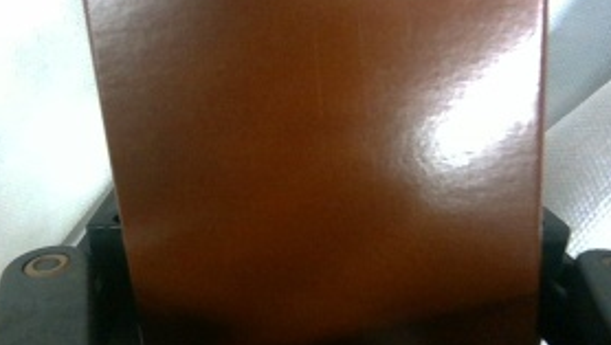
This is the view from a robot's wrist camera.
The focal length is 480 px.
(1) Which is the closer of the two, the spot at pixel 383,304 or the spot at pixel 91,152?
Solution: The spot at pixel 383,304 is in front.
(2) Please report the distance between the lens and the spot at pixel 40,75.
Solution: Its depth is about 11.4 centimeters.
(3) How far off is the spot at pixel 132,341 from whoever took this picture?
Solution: About 7.9 centimeters from the camera.
